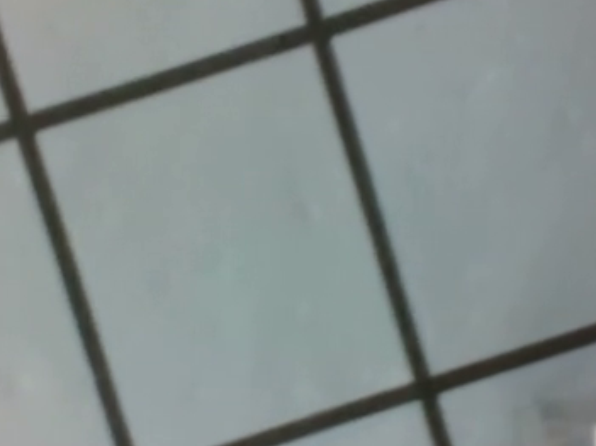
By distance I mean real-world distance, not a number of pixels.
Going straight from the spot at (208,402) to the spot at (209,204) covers 1.4 inches.
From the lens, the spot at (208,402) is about 7.2 inches away.
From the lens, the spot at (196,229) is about 7.3 inches away.
